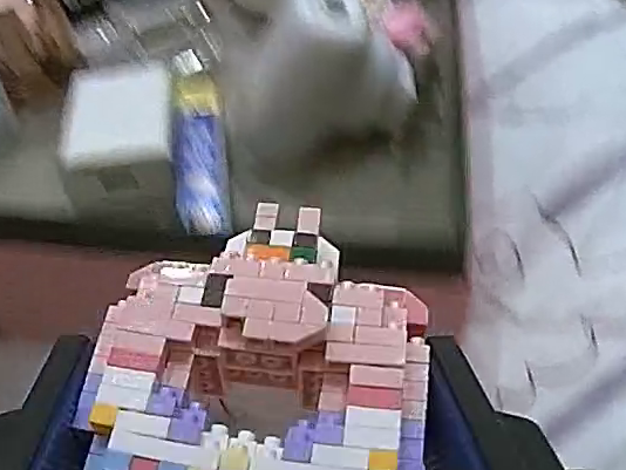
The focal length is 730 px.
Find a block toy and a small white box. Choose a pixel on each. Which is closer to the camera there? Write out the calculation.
Block toy: pixel (256, 393), depth ~ 10.9 cm
Small white box: pixel (113, 149), depth ~ 24.3 cm
Depths: 10.9 < 24.3
Closer: block toy
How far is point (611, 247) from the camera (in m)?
0.22
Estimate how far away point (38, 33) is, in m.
0.29
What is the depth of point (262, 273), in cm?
11.2
